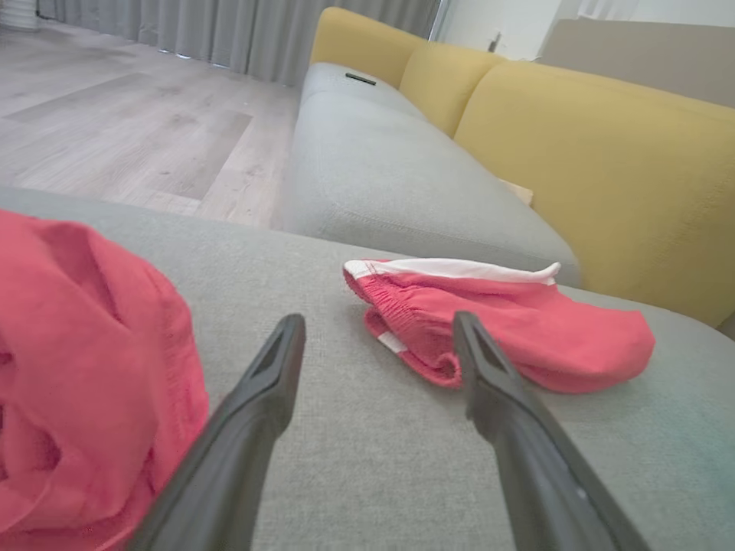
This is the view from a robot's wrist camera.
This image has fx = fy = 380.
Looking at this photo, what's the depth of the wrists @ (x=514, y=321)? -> 273 millimetres
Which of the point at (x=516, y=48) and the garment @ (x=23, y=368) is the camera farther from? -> the point at (x=516, y=48)
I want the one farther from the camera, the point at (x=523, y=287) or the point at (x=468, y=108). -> the point at (x=468, y=108)
